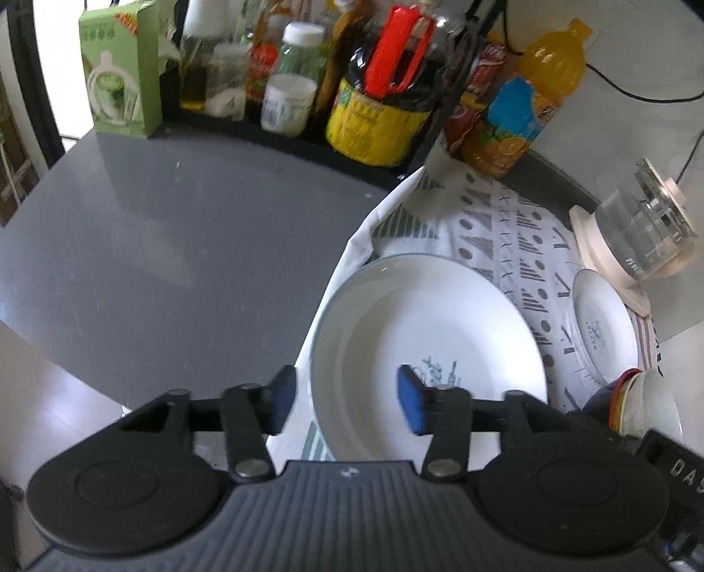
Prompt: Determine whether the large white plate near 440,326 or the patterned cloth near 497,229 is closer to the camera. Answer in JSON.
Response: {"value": "large white plate"}

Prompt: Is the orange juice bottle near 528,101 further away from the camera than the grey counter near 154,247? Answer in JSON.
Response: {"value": true}

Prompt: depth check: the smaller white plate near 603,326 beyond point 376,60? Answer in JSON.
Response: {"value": true}

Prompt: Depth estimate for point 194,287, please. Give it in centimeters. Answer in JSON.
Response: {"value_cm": 24.6}

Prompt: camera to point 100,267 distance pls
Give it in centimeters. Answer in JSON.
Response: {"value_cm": 22.7}

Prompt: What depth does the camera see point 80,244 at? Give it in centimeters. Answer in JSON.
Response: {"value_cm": 22.8}

